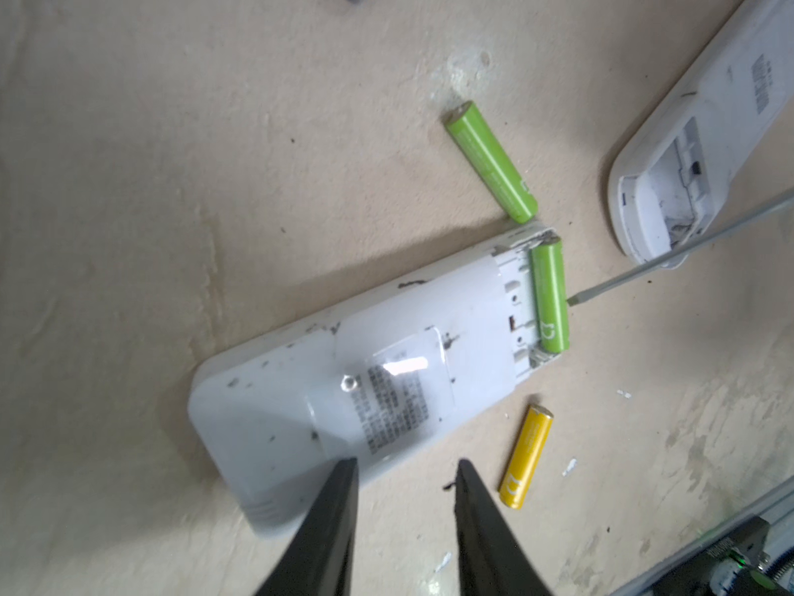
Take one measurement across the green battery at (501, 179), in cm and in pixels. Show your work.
True size ≈ 4.5 cm
Opposite edges: (455, 109), (528, 220)
Size in the image = √((528 − 455)² + (220 − 109)²) = 133 px
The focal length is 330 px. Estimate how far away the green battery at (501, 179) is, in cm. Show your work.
Distance = focal length × true size ÷ size in the image = 330 × 4.5 ÷ 133 = 11.2 cm
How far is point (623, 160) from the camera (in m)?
0.139
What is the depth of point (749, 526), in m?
0.331
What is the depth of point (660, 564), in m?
0.259
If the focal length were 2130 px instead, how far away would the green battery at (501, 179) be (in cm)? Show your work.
Distance = focal length × true size ÷ size in the image = 2130 × 4.5 ÷ 133 = 72.1 cm
